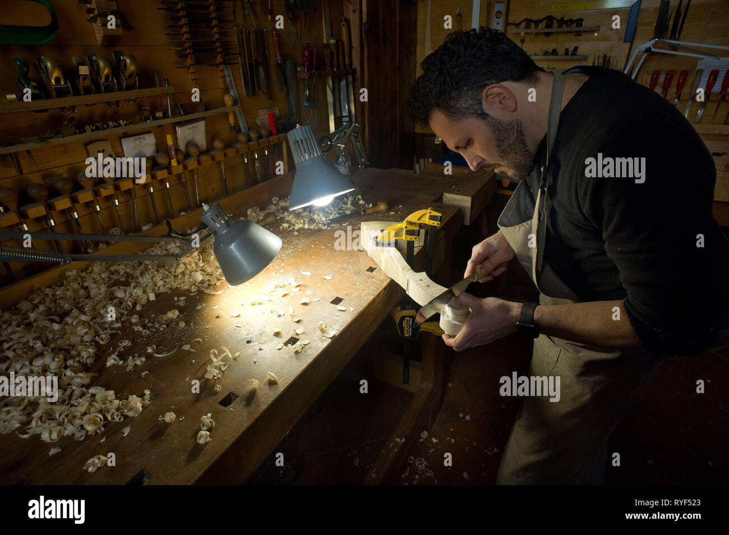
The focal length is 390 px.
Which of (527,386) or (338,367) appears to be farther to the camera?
(527,386)

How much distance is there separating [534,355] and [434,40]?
14.3 ft

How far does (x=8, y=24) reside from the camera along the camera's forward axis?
4.98 feet

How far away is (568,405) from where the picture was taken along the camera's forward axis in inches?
62.4

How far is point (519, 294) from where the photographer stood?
3629mm

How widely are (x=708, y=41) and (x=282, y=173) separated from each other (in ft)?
13.1

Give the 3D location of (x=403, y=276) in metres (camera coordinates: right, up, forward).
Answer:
(0.17, -0.04, 1.67)

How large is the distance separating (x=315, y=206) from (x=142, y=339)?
1.40 meters

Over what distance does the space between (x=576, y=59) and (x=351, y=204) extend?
307 centimetres

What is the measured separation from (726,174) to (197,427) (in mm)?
4235

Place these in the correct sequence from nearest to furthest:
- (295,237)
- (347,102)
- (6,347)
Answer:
1. (6,347)
2. (295,237)
3. (347,102)

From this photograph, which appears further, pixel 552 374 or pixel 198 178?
pixel 198 178

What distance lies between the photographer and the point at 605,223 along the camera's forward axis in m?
1.07

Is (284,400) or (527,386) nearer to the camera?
(284,400)

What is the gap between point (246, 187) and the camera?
9.14ft

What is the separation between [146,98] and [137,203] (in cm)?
55

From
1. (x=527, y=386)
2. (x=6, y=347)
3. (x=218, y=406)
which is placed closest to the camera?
(x=218, y=406)

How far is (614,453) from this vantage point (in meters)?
2.29

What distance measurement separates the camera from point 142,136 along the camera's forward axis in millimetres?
2014

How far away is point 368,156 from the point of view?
4.06 m

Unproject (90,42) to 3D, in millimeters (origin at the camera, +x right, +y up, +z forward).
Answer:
(-1256, 1028, 1765)

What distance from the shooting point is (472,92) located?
1.25 meters

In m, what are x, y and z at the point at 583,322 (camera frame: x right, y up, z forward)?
(0.69, -0.17, 1.21)
